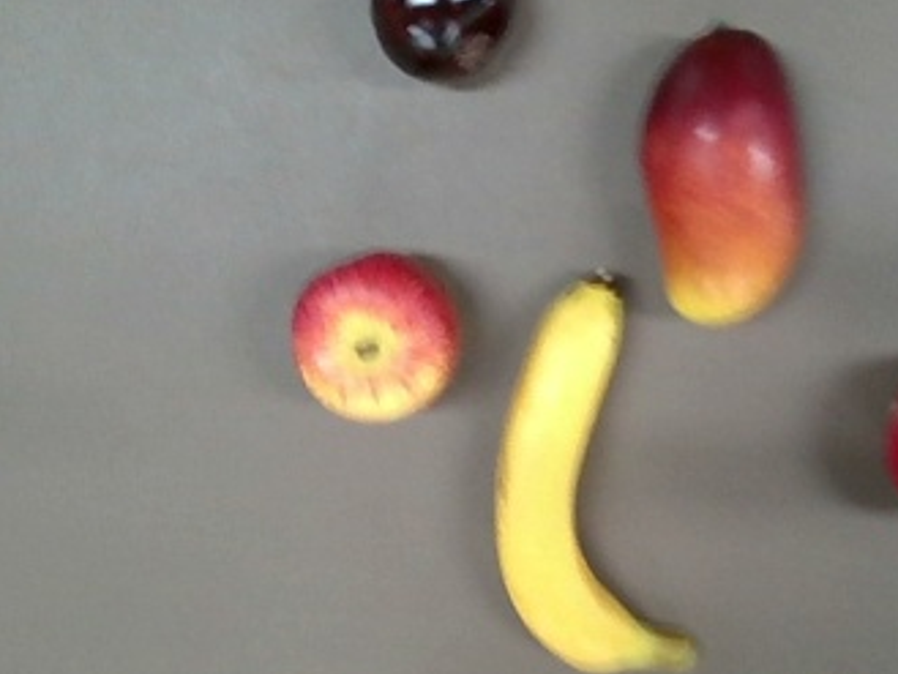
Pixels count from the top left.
Planning a pinch grasp: is the apple at <372, 323> narrower than the 4 cm finger gap?
Answer:
no
Quick one: depth of the apple at <372, 323>? In cm, please. No need to be exact. Just the number.
Answer:
44
